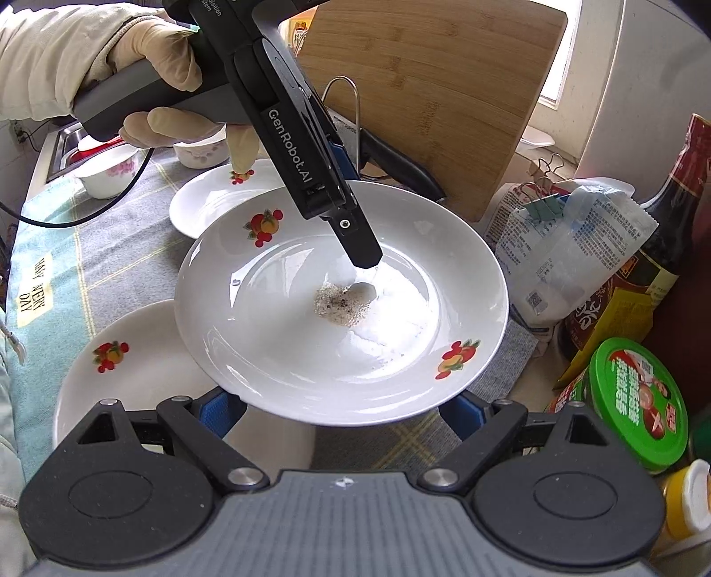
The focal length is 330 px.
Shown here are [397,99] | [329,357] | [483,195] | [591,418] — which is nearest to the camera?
[591,418]

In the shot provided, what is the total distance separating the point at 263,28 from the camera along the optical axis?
0.111 m

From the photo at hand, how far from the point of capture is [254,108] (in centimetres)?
11.3

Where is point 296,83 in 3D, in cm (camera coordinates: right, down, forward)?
(-2.4, -10.9, 13.6)

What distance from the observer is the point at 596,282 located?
195 mm

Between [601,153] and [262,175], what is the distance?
398mm

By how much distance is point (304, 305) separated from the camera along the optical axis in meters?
0.172

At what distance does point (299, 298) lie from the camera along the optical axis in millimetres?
174

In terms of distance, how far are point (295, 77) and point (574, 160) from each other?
0.392 meters

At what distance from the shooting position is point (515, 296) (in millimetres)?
266

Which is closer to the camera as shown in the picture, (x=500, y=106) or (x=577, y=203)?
(x=577, y=203)

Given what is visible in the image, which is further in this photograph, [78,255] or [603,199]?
[78,255]

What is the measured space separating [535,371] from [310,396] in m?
0.210

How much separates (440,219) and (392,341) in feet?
0.269

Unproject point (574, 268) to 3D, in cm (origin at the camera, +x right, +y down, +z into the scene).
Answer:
(18.0, -2.8, 21.1)

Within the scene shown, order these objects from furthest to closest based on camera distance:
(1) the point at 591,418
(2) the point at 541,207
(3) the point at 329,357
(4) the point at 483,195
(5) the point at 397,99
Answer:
(5) the point at 397,99, (4) the point at 483,195, (2) the point at 541,207, (3) the point at 329,357, (1) the point at 591,418

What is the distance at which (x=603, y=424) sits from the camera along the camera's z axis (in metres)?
0.066

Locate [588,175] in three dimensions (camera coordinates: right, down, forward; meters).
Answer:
(0.254, -0.134, 0.256)

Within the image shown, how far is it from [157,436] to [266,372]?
0.212 ft

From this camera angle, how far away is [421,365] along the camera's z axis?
146 mm

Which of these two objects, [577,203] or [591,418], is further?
[577,203]

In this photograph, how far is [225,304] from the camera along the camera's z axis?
15.8 cm

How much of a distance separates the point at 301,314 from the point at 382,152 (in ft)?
0.772
